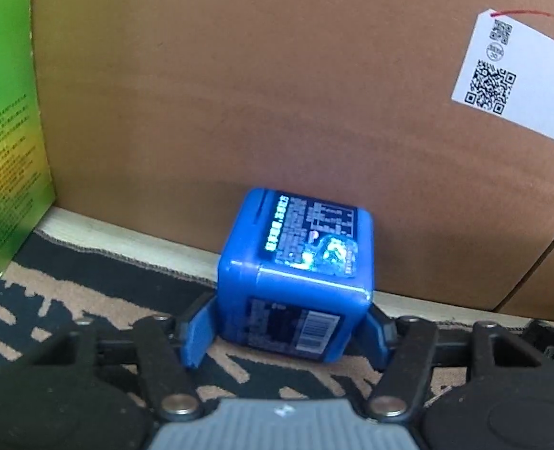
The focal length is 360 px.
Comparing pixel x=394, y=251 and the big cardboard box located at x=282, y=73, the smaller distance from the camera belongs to the big cardboard box located at x=282, y=73.
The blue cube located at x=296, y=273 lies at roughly 11.8 centimeters from the camera.
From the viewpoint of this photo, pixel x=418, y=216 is 15.6 centimeters away.
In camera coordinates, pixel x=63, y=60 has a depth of 12.8 centimeters.
